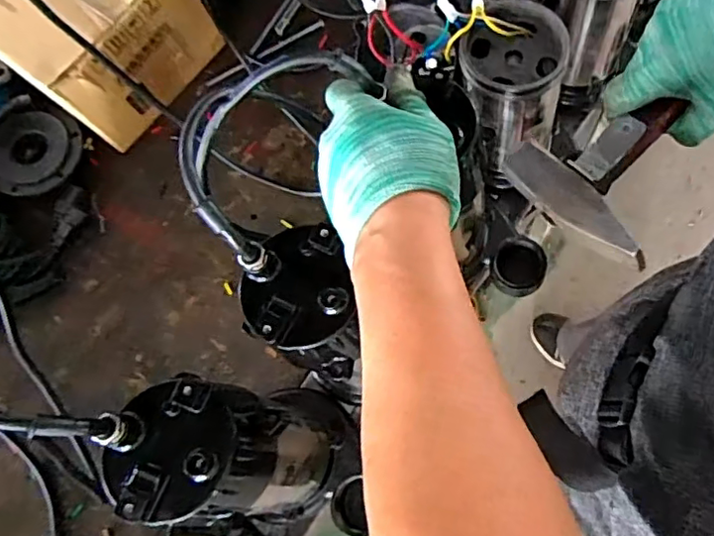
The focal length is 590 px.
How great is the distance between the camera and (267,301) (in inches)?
15.69

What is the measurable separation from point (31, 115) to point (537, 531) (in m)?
0.703

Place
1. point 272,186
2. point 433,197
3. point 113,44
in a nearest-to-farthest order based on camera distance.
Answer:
point 433,197
point 113,44
point 272,186

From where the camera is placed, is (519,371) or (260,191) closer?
(260,191)

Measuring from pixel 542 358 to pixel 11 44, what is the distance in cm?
111.6

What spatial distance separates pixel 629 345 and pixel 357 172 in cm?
23.0

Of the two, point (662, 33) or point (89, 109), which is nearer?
point (662, 33)

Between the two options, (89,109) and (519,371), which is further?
(519,371)

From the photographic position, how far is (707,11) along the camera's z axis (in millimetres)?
349

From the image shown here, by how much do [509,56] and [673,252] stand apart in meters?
1.108

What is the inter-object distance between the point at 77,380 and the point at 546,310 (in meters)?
1.005

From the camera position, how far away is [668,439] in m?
0.282

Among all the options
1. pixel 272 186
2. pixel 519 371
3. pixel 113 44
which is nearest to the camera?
pixel 113 44

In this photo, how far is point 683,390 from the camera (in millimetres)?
290

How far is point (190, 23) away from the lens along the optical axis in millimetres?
670

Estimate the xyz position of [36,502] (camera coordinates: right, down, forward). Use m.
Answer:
(-0.302, 0.229, 0.637)

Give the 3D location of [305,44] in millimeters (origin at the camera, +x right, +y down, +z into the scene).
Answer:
(-53, -264, 723)

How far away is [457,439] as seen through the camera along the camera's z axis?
0.754 ft

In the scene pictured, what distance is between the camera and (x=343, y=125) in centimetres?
38.4

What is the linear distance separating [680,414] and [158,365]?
1.714ft

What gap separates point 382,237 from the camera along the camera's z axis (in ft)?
1.095

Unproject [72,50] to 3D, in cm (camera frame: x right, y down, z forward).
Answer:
(-25.1, -19.8, 59.6)

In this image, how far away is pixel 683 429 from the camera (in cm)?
27.4
